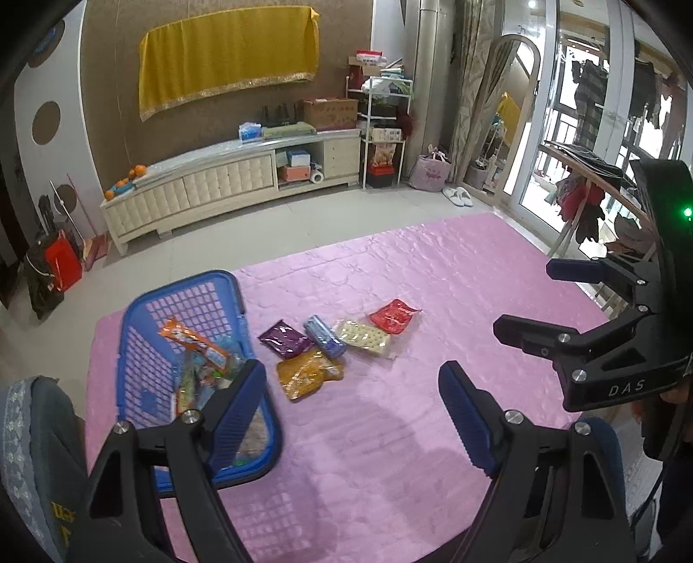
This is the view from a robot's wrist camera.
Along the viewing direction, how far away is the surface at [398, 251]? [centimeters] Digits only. 57.2
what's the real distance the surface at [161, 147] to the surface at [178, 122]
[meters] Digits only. 0.197
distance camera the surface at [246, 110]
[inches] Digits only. 52.8
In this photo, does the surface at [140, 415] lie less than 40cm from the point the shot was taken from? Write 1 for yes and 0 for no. 1
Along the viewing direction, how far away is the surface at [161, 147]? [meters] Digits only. 1.206
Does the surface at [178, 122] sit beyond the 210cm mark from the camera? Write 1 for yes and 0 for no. 0
